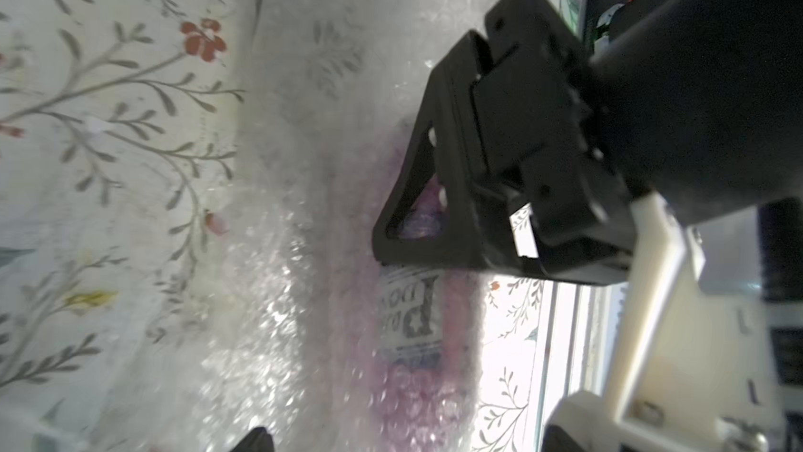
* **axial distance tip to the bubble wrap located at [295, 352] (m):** 0.067
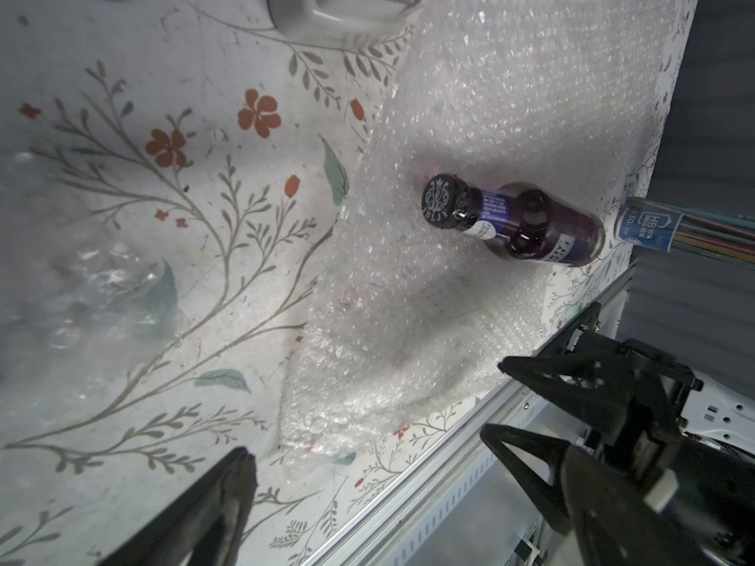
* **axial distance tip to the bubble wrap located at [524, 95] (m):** 0.216
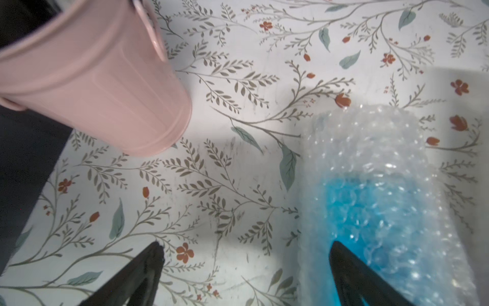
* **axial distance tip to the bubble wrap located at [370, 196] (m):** 0.013
